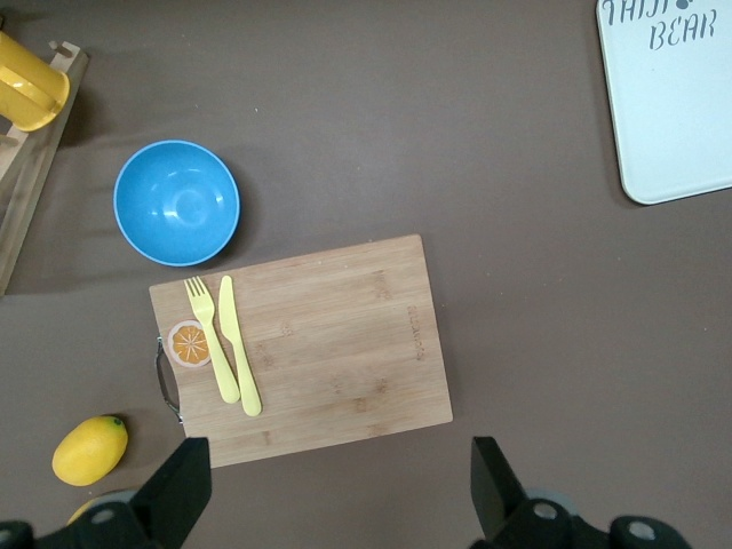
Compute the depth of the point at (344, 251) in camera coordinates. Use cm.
approx. 52.7 cm
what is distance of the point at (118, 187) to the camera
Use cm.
approx. 47.0 cm
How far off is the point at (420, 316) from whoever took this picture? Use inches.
approx. 21.2 in
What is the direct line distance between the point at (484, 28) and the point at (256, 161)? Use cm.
approx. 31.3 cm
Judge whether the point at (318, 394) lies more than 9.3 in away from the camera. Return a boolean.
true
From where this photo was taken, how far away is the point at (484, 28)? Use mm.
approx. 520 mm
